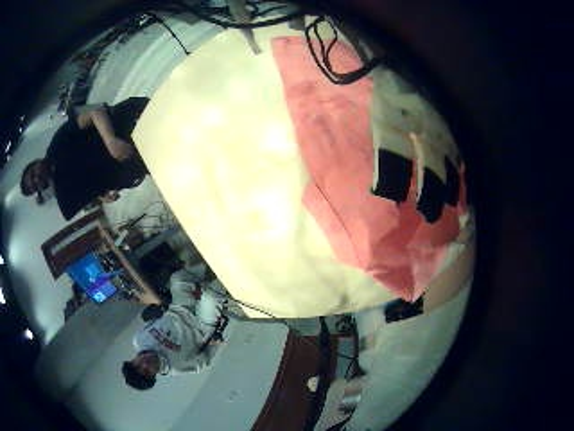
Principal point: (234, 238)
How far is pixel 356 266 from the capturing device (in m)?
0.21

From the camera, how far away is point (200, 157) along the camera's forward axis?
0.812 feet

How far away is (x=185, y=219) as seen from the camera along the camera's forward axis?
1.173 feet

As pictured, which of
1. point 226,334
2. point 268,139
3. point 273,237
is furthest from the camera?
point 226,334

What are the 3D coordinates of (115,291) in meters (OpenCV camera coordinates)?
(-1.662, 0.739, 1.397)

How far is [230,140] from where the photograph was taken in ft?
0.68

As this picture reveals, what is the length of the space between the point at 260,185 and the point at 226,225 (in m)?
0.12

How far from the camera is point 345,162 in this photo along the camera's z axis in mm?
135

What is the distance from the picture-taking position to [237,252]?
33.5 cm

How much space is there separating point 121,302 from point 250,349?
1.99 m

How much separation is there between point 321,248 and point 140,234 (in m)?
2.56

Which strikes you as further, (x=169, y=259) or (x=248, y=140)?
(x=169, y=259)

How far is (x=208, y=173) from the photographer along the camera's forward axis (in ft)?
0.85

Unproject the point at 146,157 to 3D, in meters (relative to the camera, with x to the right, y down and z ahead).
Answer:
(-0.255, -0.237, 0.304)

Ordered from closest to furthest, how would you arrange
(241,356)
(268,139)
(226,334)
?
(268,139) < (241,356) < (226,334)

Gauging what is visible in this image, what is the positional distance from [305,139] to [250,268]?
300 millimetres

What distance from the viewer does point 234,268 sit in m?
0.37

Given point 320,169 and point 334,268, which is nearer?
point 320,169

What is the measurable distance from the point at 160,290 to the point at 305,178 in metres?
2.10

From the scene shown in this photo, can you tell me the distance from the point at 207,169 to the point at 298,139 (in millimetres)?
183

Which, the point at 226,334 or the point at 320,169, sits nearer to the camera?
the point at 320,169

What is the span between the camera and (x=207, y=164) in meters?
0.25

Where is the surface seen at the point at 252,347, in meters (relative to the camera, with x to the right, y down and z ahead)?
(0.228, 1.432, 1.457)
